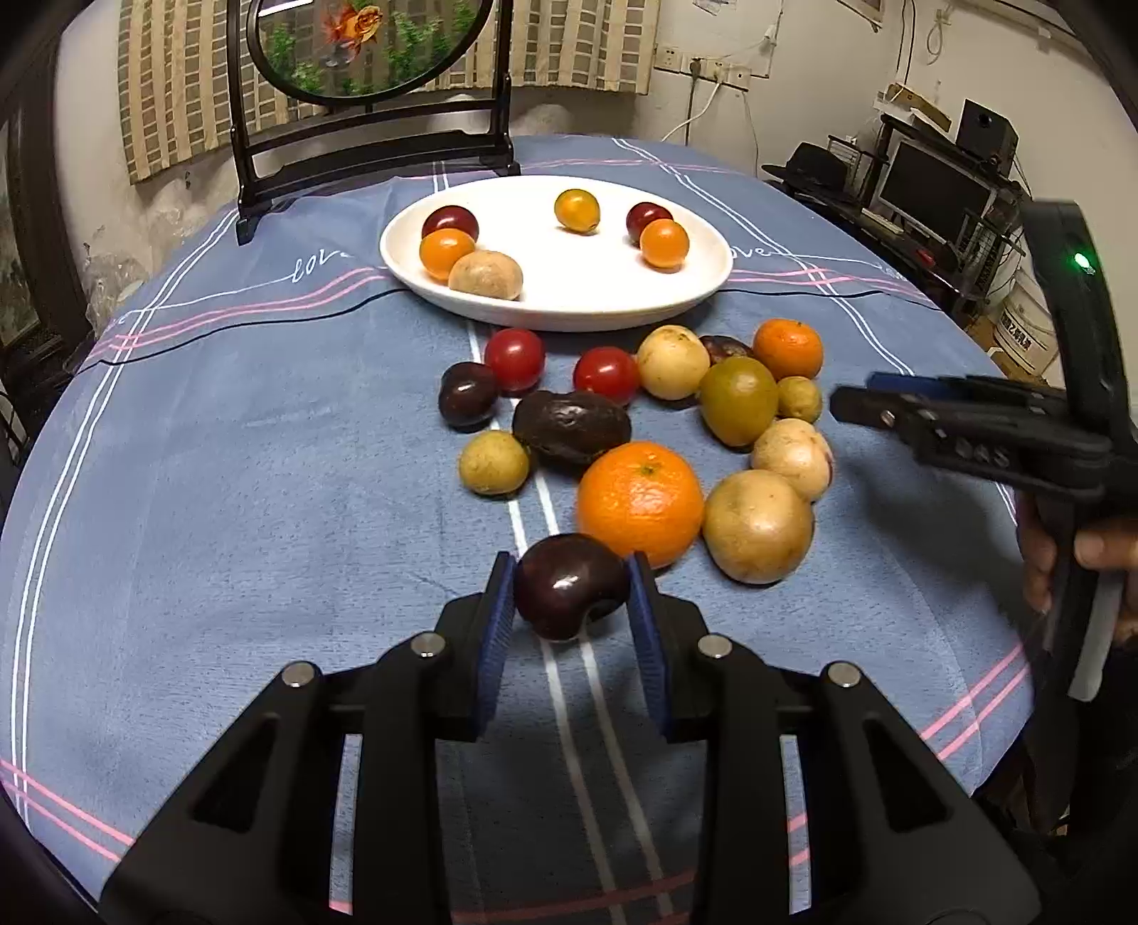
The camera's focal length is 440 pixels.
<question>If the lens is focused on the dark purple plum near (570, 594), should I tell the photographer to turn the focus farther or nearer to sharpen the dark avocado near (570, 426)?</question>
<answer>Farther</answer>
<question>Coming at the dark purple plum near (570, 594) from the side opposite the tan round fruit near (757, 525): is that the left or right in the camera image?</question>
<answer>Left</answer>
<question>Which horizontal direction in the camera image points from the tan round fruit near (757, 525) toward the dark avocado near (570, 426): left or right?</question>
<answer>Left</answer>
